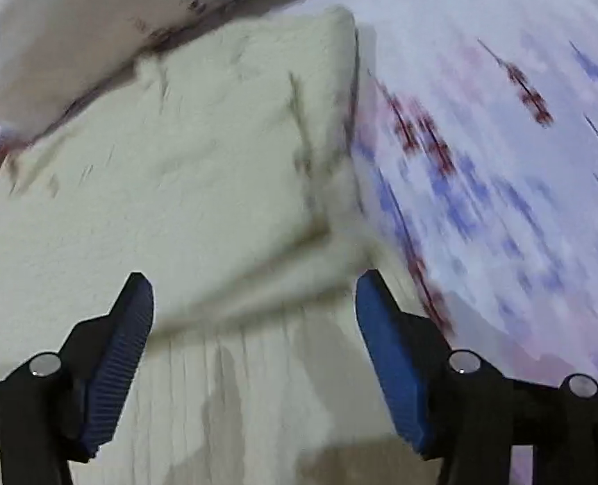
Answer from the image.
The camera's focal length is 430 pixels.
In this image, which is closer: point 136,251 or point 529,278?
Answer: point 529,278
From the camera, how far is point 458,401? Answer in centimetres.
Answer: about 7.4 centimetres
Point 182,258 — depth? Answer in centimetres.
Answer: about 18.8 centimetres
